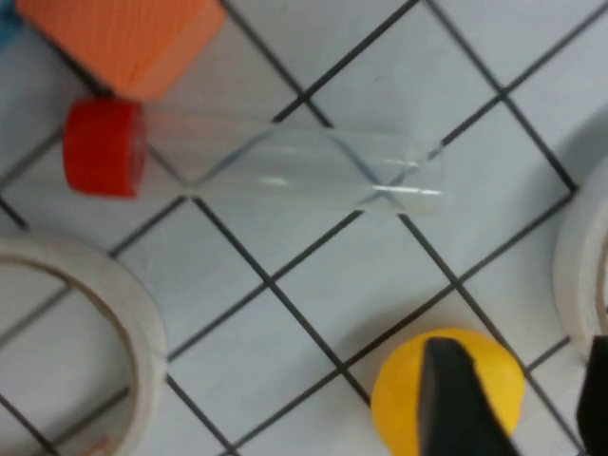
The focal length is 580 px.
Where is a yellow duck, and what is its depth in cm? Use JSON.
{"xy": [399, 389], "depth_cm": 17.9}
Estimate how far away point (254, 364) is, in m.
0.20
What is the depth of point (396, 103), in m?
0.19
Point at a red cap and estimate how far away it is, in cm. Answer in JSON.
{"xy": [105, 146], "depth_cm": 16.0}
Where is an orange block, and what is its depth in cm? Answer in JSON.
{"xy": [124, 39], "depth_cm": 14.9}
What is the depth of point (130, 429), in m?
0.18
